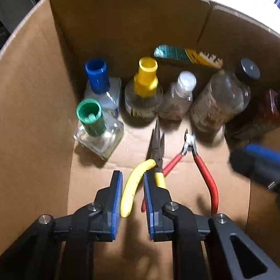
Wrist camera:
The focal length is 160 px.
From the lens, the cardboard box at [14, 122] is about 9 centimetres away.
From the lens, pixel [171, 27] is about 13 centimetres away.
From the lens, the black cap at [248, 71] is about 12 centimetres away.
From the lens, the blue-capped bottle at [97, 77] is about 16 centimetres away.
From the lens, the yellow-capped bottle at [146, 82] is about 16 centimetres away.
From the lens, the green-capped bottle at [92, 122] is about 15 centimetres away.
